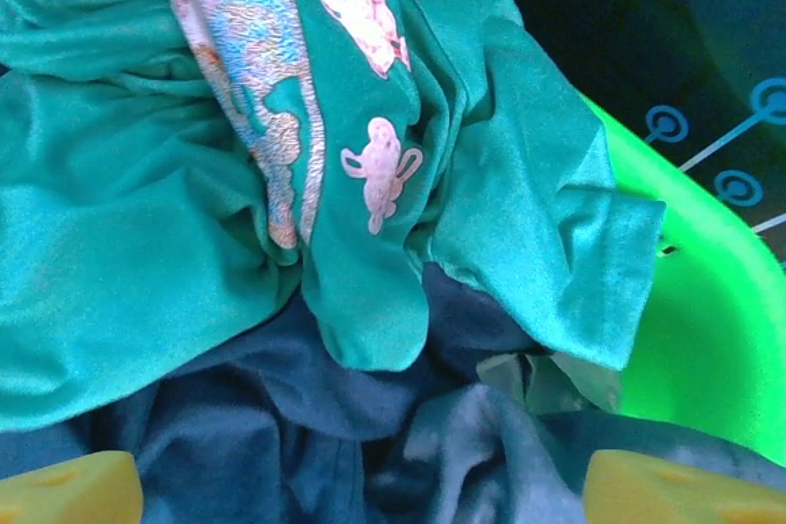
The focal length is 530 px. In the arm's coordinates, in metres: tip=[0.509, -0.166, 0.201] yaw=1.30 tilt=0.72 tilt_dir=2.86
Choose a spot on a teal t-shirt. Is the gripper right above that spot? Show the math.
Teal t-shirt: at (80, 262)
Going straight down, the gripper lands at: (358, 452)
Gap right in the picture ≈ -0.072 m
Gap up in the picture ≈ 0.050 m
Picture right, in the arm's axes = (cos(yaw), sin(yaw)) = (cos(1.30), sin(1.30)) = (0.267, 0.964)
Picture up, in the arm's axes = (-sin(yaw), cos(yaw)) = (-0.964, 0.267)
Move = gap right · picture right + gap up · picture up = -0.072 · (0.267, 0.964) + 0.050 · (-0.964, 0.267) = (-0.067, -0.056) m
Goal = tip + move = (0.509, -0.166) + (-0.067, -0.056) = (0.442, -0.222) m
Distance to move = √((-0.067)² + (-0.056)²) = 0.087 m
Lined up (within 0.02 m)? 0.087 ≥ 0.02, so no
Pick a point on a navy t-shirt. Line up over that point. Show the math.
Navy t-shirt: at (257, 479)
Going straight down, the gripper lands at: (358, 452)
Gap right in the picture ≈ -0.032 m
Gap up in the picture ≈ -0.008 m
Picture right, in the arm's axes = (cos(yaw), sin(yaw)) = (cos(1.30), sin(1.30)) = (0.267, 0.964)
Picture up, in the arm's axes = (-sin(yaw), cos(yaw)) = (-0.964, 0.267)
Move = gap right · picture right + gap up · picture up = -0.032 · (0.267, 0.964) + (-0.008) · (-0.964, 0.267) = (-0.001, -0.033) m
Goal = tip + move = (0.509, -0.166) + (-0.001, -0.033) = (0.508, -0.199) m
Distance to move = √((-0.001)² + (-0.033)²) = 0.033 m
Lined up before the move (within 0.02 m)? 0.033 ≥ 0.02, so no
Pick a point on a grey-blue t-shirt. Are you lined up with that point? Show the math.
Grey-blue t-shirt: at (488, 479)
Going straight down, the gripper lands at: (358, 452)
Gap right in the picture ≈ 0.041 m
Gap up in the picture ≈ -0.008 m
Picture right, in the arm's axes = (cos(yaw), sin(yaw)) = (cos(1.30), sin(1.30)) = (0.267, 0.964)
Picture up, in the arm's axes = (-sin(yaw), cos(yaw)) = (-0.964, 0.267)
Move = gap right · picture right + gap up · picture up = 0.041 · (0.267, 0.964) + (-0.008) · (-0.964, 0.267) = (0.019, 0.037) m
Goal = tip + move = (0.509, -0.166) + (0.019, 0.037) = (0.528, -0.129) m
Distance to move = √(0.019² + 0.037²) = 0.042 m
Lined up (within 0.02 m)? 0.042 ≥ 0.02, so no
